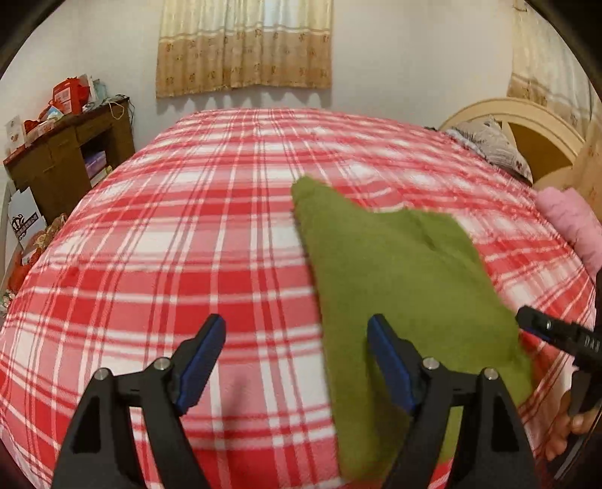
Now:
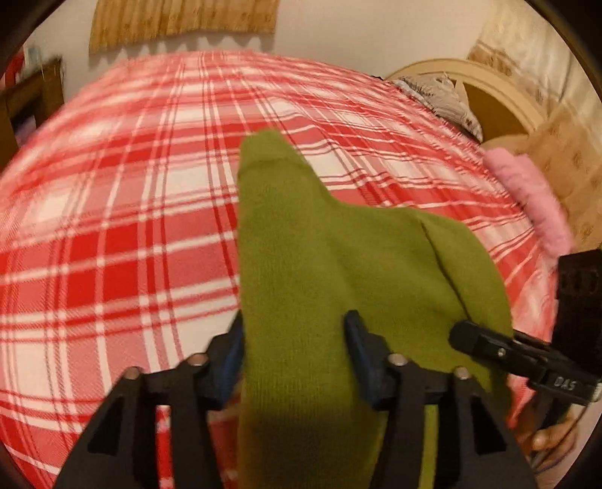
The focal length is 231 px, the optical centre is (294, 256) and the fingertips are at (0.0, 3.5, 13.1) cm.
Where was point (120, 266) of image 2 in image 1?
[235, 305]
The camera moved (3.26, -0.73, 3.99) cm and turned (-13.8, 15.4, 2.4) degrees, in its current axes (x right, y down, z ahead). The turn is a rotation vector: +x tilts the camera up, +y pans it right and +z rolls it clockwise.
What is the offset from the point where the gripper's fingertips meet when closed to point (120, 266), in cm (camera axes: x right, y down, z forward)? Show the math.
Same point in image 1: (235, 305)
Lens distortion: too large to triangulate
Estimated depth ≈ 14.2 cm
Right of the camera ≈ -13.5 cm
Down from the camera ≈ 0.7 cm
Offset = (right, down, depth) − fingertips = (-13.5, 0.7, 14.2) − (0.0, 3.5, 13.1) = (-13.5, -2.8, 1.1) cm
Is that point where the fingertips would close? no
